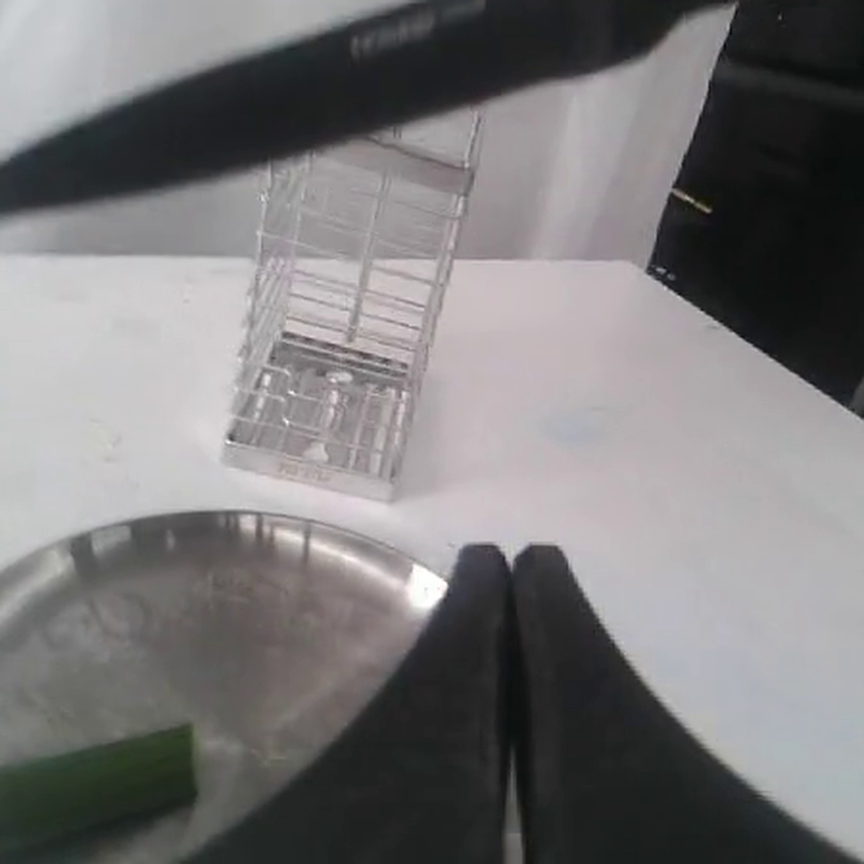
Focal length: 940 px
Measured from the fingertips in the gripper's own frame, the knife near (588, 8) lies 1.6 cm right, 7.1 cm up and 9.8 cm forward.
